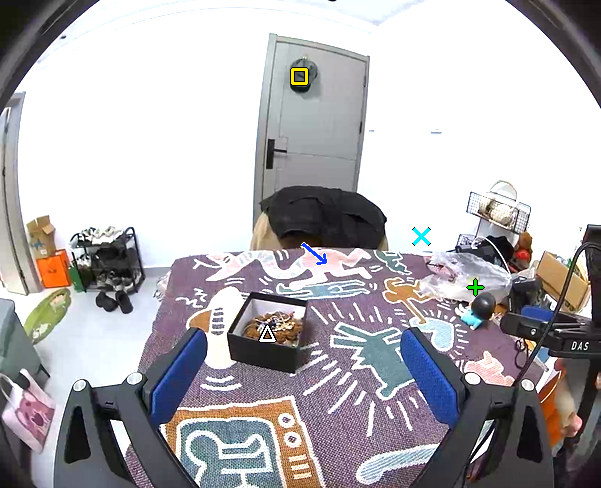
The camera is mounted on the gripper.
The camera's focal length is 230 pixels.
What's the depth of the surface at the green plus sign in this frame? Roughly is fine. approx. 44 cm
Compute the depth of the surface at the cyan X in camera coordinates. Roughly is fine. approx. 124 cm
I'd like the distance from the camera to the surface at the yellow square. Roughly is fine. approx. 128 cm
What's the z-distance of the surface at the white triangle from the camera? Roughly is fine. approx. 33 cm
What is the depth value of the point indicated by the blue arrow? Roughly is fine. approx. 63 cm
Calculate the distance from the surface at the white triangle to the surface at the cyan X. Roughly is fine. approx. 121 cm
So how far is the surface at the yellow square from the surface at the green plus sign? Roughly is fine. approx. 168 cm
